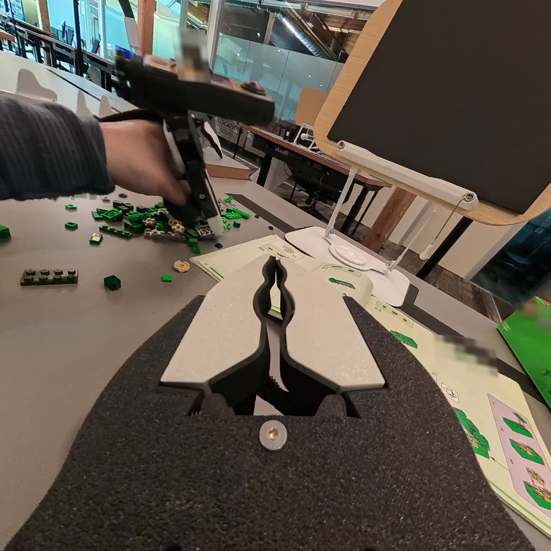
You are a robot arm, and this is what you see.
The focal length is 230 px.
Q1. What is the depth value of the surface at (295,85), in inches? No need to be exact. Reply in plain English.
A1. From the viewpoint of this photo, the surface at (295,85) is 154 in away.

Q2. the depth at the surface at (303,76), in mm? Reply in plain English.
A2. In this image, the depth of the surface at (303,76) is roughly 3787 mm.

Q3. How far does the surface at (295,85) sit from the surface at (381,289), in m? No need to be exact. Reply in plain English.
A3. Between the surface at (381,289) and the surface at (295,85), the distance is 4.80 m.

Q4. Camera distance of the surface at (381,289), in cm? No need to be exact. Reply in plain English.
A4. The surface at (381,289) sits 38 cm from the camera.

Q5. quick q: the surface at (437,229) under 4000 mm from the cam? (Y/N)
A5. Y.

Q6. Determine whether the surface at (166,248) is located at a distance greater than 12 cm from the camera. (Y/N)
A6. Y.

